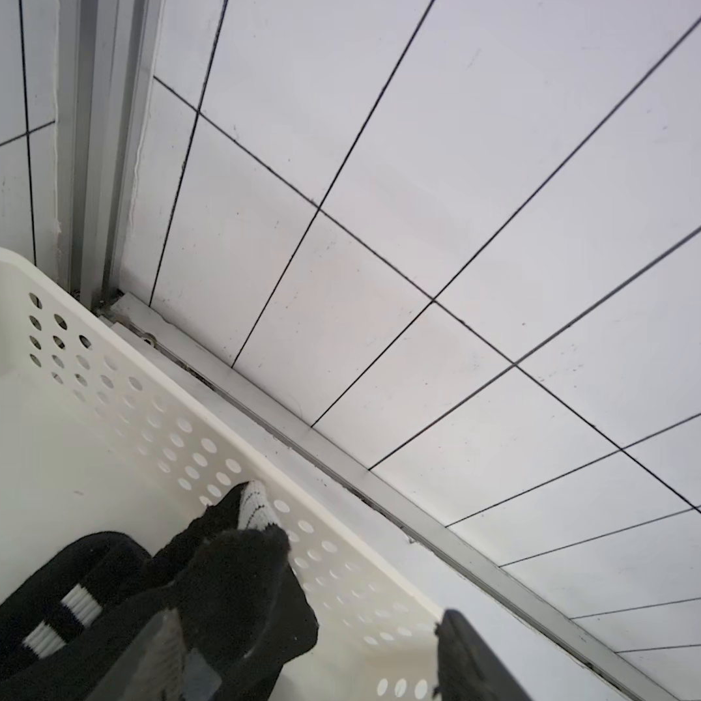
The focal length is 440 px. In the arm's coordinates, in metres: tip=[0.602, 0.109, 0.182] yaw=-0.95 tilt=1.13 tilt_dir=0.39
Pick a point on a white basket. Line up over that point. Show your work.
White basket: pixel (8, 437)
Going straight down, the gripper lands at: (146, 670)
Offset right in the image ≈ -0.092 m
Offset up in the image ≈ 0.099 m
Image right, in the arm's axes = (cos(yaw), sin(yaw)) = (cos(-0.95), sin(-0.95)) = (0.582, -0.813)
Image up, in the arm's axes = (-sin(yaw), cos(yaw)) = (0.813, 0.582)
Move = offset right · image right + offset up · image up = -0.092 · (0.582, -0.813) + 0.099 · (0.813, 0.582) = (0.027, 0.132) m
Goal = tip + move = (0.602, 0.109) + (0.027, 0.132) = (0.629, 0.241) m
Length of the move = √(0.027² + 0.132²) = 0.135 m
Lined up to begin with (within 0.02 m)? 0.135 ≥ 0.02, so no
